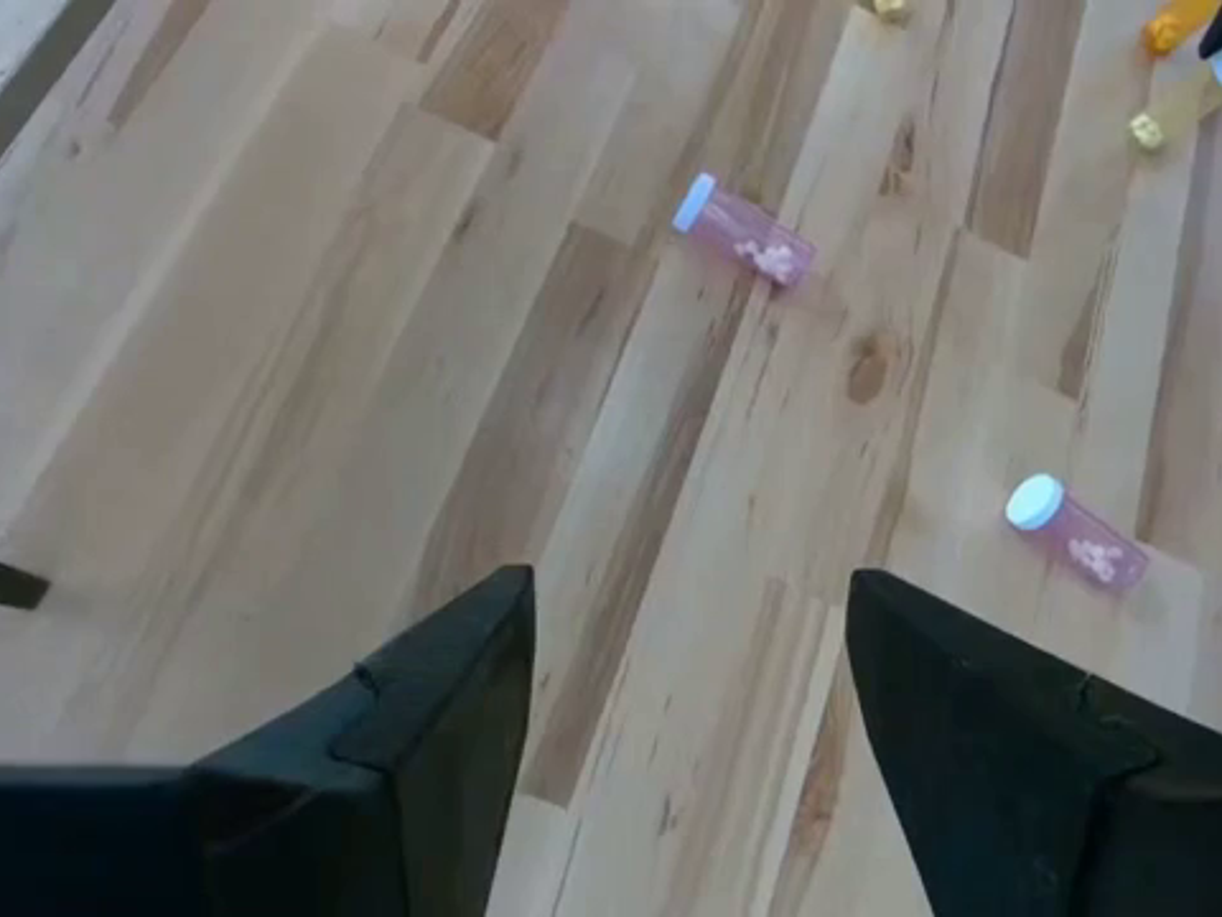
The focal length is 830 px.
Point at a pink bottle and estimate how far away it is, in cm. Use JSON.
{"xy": [719, 217], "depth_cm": 36.9}
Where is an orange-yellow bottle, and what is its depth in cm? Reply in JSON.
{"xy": [1162, 39], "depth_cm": 47.9}
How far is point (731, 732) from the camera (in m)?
0.34
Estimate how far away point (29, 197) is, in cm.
31.5
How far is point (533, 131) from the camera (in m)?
0.38
